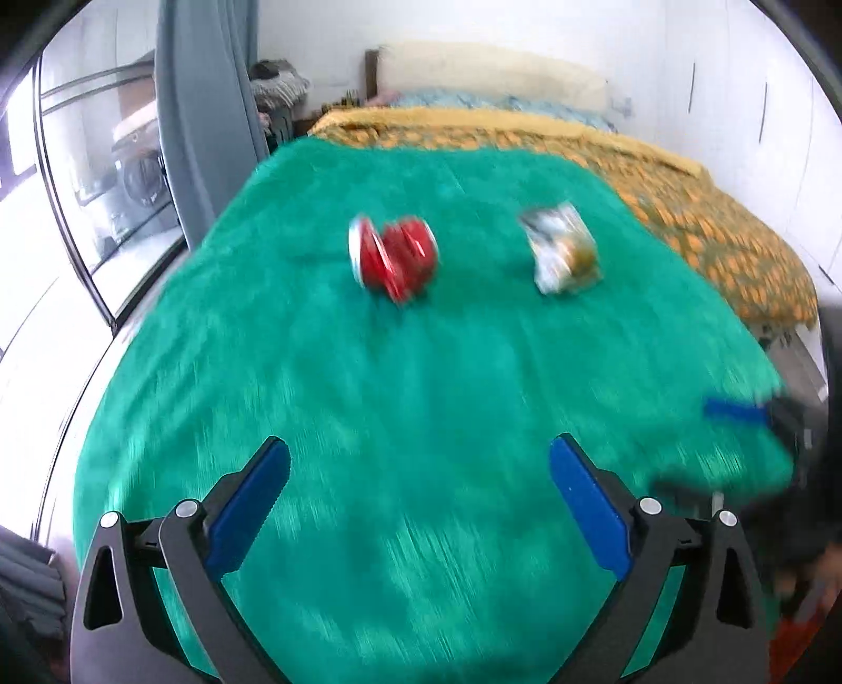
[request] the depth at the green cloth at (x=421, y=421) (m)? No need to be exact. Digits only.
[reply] 0.17
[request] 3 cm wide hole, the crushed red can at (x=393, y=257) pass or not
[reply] no
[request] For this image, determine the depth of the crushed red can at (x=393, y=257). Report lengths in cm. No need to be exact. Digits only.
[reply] 21
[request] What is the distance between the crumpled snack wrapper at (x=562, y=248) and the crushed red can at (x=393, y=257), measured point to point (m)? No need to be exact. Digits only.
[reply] 0.14
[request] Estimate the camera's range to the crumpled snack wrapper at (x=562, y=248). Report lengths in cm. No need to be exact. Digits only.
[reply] 25
